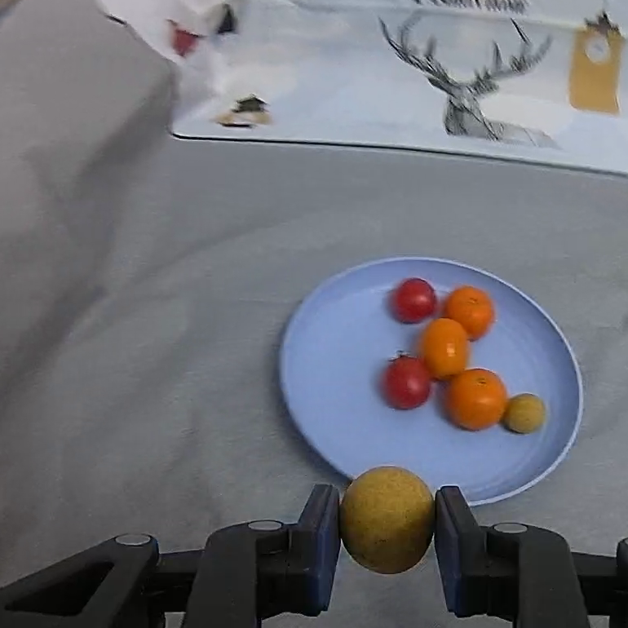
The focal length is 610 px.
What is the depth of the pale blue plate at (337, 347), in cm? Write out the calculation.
Actual span: about 19.6 cm
Edges: (282, 344), (581, 409)
Apparent span = sqrt((581 - 282)^2 + (409 - 344)^2) = 306 px
Distance = focal length * actual span / apparent span = 610 * 19.6 / 306 = 39.1 cm
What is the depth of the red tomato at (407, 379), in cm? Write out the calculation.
Actual span: about 3.4 cm
Edges: (407, 355), (407, 409)
Apparent span = 409 - 355 = 54 px
Distance = focal length * actual span / apparent span = 610 * 3.4 / 54 = 38.4 cm
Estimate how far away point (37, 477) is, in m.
0.310
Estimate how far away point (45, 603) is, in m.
0.074
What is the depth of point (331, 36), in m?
0.606
